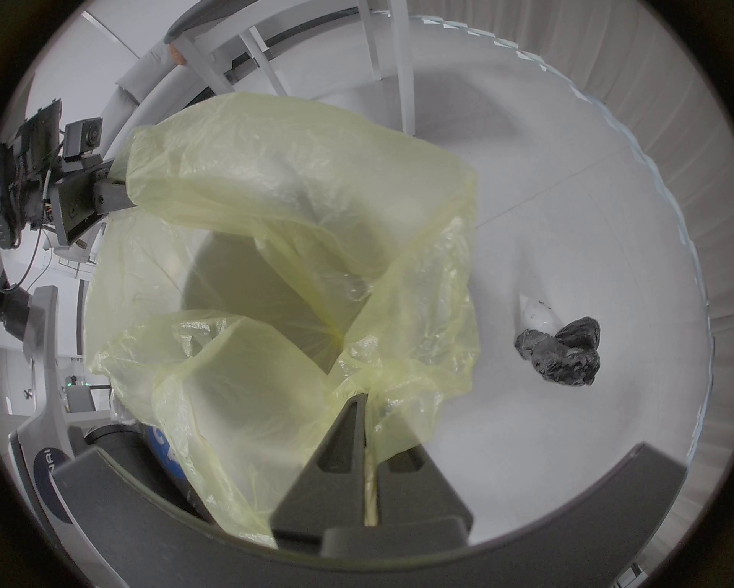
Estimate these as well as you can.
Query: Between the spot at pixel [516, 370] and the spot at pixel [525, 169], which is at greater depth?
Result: Farther: the spot at pixel [525, 169]
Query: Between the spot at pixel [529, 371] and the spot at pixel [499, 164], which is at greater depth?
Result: Farther: the spot at pixel [499, 164]
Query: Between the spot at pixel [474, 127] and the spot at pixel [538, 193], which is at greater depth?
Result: Farther: the spot at pixel [474, 127]
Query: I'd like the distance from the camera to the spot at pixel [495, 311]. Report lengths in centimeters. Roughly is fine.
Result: 32 centimeters from the camera.
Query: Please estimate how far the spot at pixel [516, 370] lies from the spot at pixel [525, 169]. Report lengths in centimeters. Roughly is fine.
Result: ~44 centimeters
